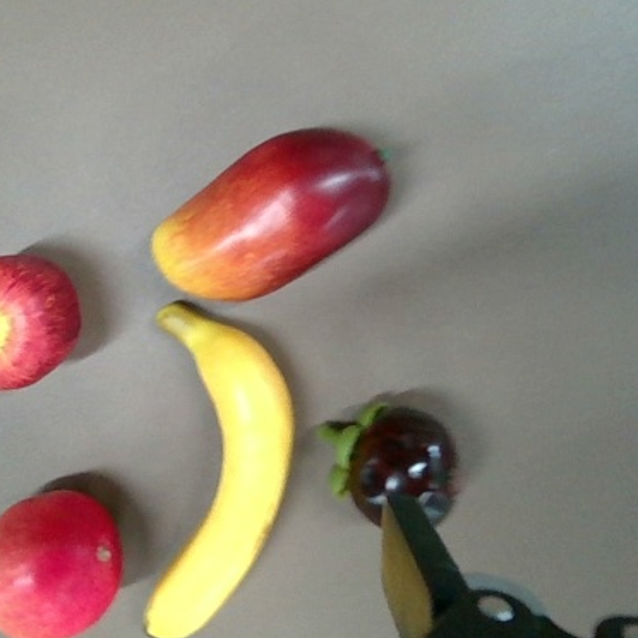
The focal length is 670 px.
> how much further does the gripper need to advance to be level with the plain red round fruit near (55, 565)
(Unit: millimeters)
167 mm
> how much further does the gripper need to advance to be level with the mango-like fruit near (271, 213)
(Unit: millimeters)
149 mm
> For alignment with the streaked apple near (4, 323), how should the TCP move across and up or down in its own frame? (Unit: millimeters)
Left 100 mm / up 26 mm
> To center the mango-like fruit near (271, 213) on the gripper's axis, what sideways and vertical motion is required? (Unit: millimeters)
Right 30 mm / up 79 mm
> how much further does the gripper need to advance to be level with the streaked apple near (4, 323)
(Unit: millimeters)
165 mm
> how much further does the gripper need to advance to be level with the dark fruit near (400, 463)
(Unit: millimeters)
150 mm
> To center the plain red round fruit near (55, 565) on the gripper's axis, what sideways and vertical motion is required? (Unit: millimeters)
Left 79 mm / down 100 mm
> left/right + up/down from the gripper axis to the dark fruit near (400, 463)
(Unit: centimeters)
Right 9.2 cm / down 4.0 cm
